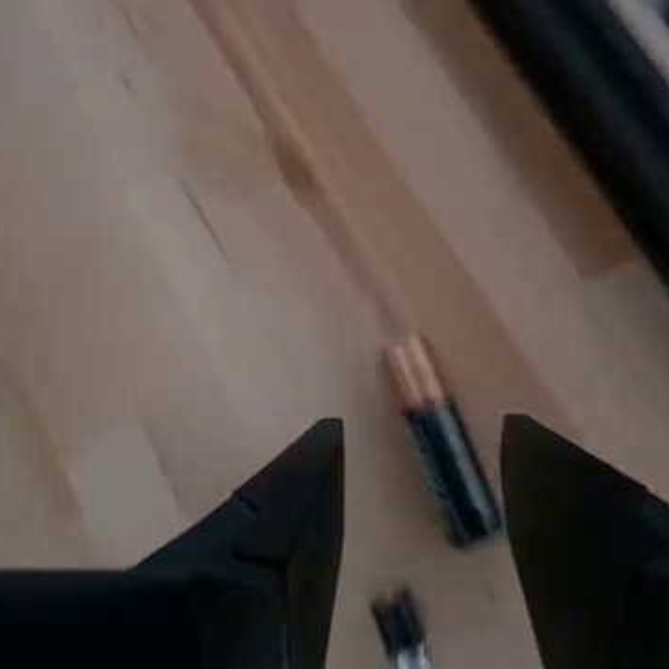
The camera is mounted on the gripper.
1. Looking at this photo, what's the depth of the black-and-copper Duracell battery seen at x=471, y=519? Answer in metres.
0.138 m.
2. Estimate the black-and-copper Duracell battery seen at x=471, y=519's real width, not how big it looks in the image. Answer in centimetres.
1.2 cm.
